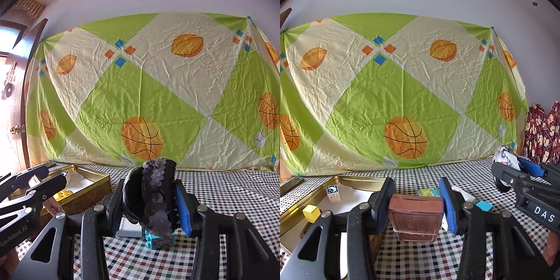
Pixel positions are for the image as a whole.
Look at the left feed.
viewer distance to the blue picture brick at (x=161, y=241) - 155 mm
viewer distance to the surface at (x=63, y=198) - 215 mm
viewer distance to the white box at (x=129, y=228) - 188 mm
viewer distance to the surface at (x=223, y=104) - 400 mm
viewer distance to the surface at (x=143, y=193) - 98 mm
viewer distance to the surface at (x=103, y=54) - 471 mm
